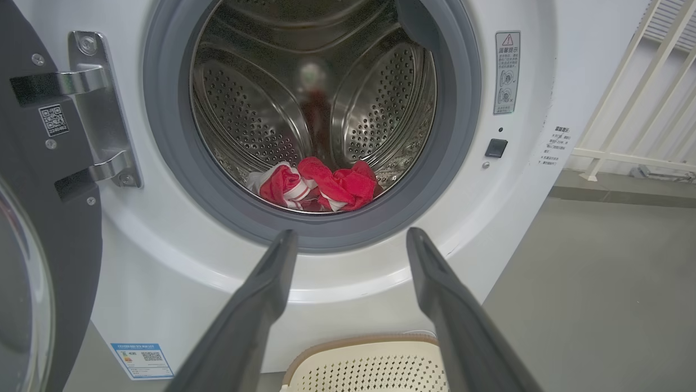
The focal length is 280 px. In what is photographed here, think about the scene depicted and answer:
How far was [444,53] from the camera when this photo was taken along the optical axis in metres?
0.263

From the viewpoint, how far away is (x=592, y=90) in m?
0.279

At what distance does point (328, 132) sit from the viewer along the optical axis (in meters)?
0.662

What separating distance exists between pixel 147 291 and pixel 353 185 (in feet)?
1.018

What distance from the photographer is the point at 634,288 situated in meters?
0.841

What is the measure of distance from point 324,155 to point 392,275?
1.202 ft

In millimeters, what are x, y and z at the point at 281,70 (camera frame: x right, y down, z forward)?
(-141, -267, 581)

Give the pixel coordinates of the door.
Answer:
(30, 231)

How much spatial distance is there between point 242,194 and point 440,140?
0.879 feet

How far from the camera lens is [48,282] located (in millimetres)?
202

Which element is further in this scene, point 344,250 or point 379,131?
point 379,131

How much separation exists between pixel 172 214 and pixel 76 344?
0.145m

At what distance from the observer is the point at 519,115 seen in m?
0.303

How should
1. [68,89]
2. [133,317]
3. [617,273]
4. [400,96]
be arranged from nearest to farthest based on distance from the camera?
[68,89] → [133,317] → [400,96] → [617,273]

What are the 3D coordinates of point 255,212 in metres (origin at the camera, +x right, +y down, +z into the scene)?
(-0.120, 0.022, 0.360)

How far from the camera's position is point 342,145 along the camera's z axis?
26.62 inches

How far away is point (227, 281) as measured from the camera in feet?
1.216

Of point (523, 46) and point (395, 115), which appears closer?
point (523, 46)
